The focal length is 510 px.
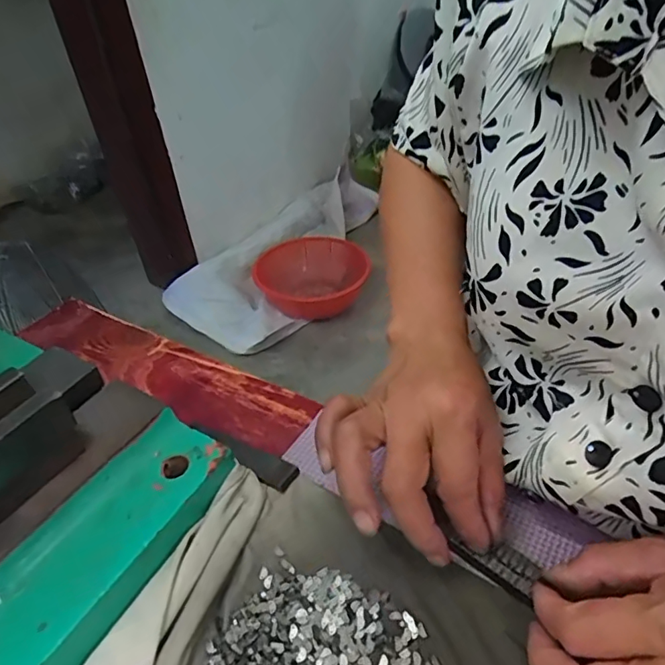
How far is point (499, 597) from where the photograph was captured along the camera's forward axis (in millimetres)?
256

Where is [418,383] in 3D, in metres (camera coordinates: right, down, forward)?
(0.046, 0.027, 0.273)

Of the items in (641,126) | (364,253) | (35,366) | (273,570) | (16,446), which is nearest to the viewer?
(641,126)

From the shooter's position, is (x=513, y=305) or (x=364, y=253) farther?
(x=364, y=253)

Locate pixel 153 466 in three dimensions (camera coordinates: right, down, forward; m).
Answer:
(-0.099, 0.074, 0.281)

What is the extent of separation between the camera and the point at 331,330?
1692 millimetres

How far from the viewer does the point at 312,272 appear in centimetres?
185.0

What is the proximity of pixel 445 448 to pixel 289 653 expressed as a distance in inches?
4.83

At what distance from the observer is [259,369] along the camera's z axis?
4.892 feet

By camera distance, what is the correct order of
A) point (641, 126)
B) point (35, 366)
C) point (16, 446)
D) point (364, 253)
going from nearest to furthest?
point (641, 126)
point (16, 446)
point (35, 366)
point (364, 253)

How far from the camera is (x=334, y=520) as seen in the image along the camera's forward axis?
0.981 feet

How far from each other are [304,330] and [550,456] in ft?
4.629

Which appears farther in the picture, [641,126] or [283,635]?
[283,635]

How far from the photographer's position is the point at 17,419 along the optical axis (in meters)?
0.239

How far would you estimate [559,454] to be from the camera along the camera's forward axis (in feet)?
0.833

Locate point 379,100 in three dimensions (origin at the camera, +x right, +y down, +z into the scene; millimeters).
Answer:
(235, -1171, 2578)

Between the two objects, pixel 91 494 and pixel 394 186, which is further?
pixel 394 186

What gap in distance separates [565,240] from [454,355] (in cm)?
9.4

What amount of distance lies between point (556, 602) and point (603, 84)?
22.0 centimetres

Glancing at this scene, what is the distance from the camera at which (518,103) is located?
24.3cm

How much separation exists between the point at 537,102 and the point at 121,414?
0.273 metres

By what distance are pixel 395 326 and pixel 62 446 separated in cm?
20.4

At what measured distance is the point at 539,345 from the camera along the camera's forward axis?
0.256 meters
